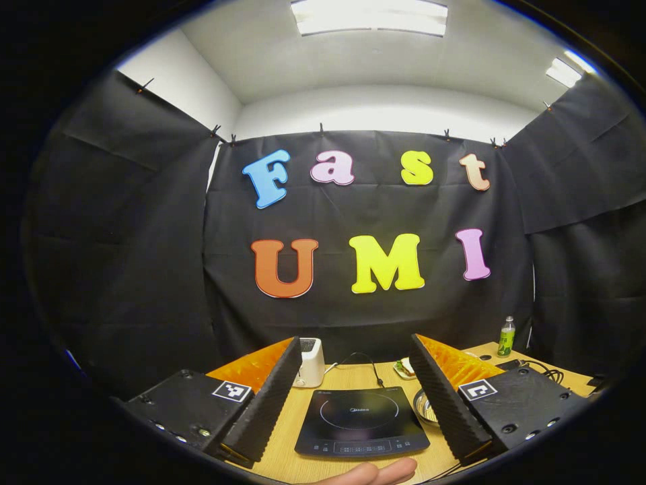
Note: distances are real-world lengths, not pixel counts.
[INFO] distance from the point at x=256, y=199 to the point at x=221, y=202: 191 mm
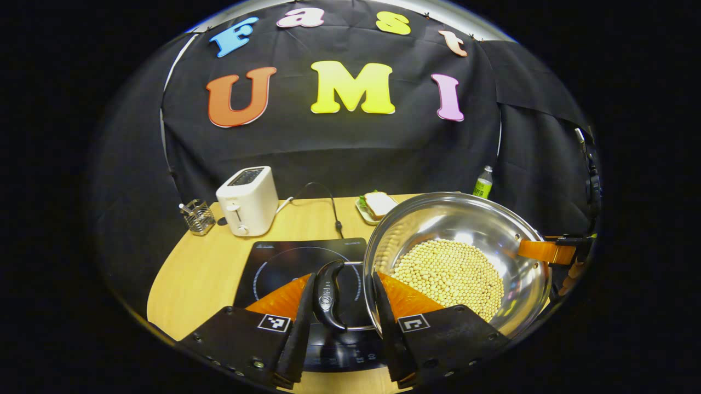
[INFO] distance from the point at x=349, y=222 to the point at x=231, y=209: 329 mm
